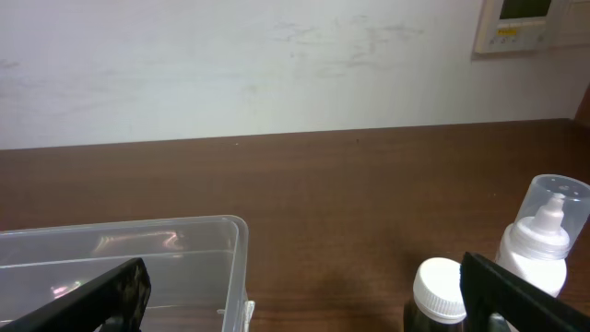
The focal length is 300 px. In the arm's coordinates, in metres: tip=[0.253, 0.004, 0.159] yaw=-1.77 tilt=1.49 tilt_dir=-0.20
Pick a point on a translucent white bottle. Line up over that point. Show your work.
Translucent white bottle: at (539, 238)
Going straight down, the gripper lands: below the picture
Offset right in the picture ≈ 0.149 m
Offset up in the picture ≈ 0.072 m
Picture right, in the arm's axes = (cos(yaw), sin(yaw)) = (cos(-1.77), sin(-1.77)) = (-0.198, -0.980)
Picture up, in the arm's axes = (-sin(yaw), cos(yaw)) = (0.980, -0.198)
Move = offset right × picture right + offset up × picture up = 0.149 × (-0.198, -0.980) + 0.072 × (0.980, -0.198) = (0.041, -0.160) m
New position = tip + move = (0.253, 0.004) + (0.041, -0.160) = (0.294, -0.156) m
Length of the move = √(0.041² + (-0.160)²) = 0.165 m
Lined up already (within 0.02 m)? 0.165 ≥ 0.02, so no
